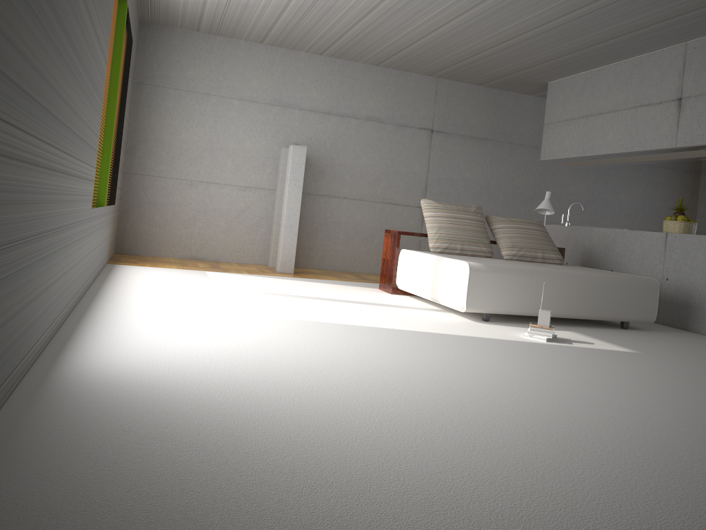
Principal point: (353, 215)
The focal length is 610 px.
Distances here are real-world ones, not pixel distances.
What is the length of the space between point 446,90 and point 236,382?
7664 mm

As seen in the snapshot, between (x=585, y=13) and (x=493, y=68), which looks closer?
(x=585, y=13)

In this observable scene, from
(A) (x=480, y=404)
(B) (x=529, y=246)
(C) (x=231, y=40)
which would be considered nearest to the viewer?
(A) (x=480, y=404)

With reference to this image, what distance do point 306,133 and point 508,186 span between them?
3489 mm

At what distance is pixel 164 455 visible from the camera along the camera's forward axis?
6.18 ft

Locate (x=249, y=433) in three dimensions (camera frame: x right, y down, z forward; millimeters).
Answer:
(-366, 766, 2147)

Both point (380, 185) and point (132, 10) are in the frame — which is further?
point (380, 185)

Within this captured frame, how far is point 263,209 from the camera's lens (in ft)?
28.8

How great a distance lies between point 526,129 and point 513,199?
118 cm

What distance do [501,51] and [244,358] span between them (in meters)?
5.99

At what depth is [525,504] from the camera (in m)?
1.81

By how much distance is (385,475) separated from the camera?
191 centimetres

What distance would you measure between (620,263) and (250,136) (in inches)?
204

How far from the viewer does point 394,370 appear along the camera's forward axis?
10.8ft

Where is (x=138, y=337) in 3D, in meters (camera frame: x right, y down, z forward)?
(-1.21, 0.68, 3.44)

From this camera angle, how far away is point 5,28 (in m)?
1.66

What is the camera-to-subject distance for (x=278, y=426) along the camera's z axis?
225 cm

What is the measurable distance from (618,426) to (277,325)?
7.56ft

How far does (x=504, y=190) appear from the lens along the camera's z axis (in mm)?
9993

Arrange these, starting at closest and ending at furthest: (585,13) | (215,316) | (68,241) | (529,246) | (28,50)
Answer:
(28,50)
(68,241)
(215,316)
(585,13)
(529,246)

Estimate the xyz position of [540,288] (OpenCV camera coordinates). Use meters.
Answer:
(1.71, 0.66, 5.58)

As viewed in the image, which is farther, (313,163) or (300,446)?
(313,163)

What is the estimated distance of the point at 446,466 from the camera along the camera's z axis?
6.70 ft
